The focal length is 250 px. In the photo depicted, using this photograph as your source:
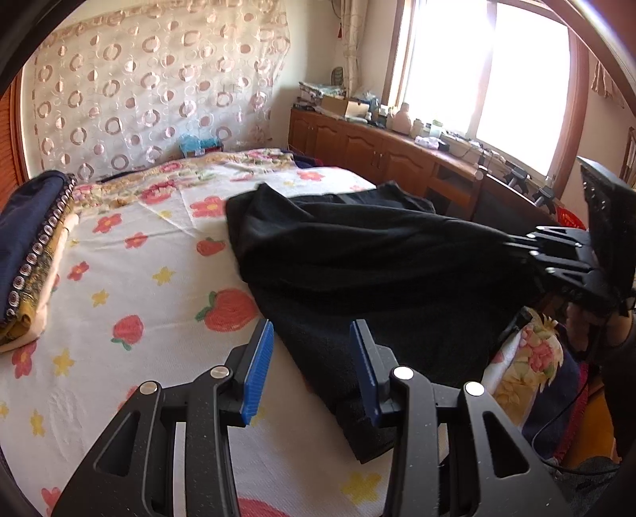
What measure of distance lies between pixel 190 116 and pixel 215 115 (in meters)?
0.22

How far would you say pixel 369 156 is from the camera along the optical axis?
149.5 cm

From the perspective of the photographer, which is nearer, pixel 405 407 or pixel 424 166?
pixel 405 407

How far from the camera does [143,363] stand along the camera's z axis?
151mm

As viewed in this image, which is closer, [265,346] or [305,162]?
[265,346]

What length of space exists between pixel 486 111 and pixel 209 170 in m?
1.79

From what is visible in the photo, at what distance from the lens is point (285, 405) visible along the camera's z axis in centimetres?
15.3

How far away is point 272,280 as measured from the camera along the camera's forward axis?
0.733 ft

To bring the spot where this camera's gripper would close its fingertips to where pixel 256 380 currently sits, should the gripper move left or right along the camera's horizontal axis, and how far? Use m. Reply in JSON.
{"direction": "left", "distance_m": 0.020}

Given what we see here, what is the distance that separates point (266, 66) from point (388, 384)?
7.623ft

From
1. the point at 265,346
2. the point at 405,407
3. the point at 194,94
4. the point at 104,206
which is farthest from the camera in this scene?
the point at 194,94

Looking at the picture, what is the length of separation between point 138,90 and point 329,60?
69.19 inches

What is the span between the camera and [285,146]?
2195 mm

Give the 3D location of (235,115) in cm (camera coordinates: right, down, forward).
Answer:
(-64.7, -129.2, 172.7)

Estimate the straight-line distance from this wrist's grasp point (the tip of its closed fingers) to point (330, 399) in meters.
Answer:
0.06

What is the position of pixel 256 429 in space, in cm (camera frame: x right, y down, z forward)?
(-3.7, 10.8, 13.6)

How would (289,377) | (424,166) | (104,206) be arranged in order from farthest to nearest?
(424,166)
(104,206)
(289,377)

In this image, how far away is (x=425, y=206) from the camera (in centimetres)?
35.7

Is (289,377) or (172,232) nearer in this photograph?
(289,377)

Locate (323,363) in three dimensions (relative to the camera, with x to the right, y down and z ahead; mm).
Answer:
(8, 67, 162)

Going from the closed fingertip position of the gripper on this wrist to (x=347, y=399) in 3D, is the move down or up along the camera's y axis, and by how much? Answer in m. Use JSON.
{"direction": "down", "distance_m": 0.050}

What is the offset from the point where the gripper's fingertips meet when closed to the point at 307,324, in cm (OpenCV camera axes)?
(-0.3, 1.0, 6.2)

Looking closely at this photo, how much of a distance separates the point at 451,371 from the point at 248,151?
1.55m

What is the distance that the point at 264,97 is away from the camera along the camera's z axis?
1.75 metres

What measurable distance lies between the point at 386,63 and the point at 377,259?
211.8 centimetres

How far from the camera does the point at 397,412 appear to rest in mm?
63

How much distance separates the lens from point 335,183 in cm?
44.9
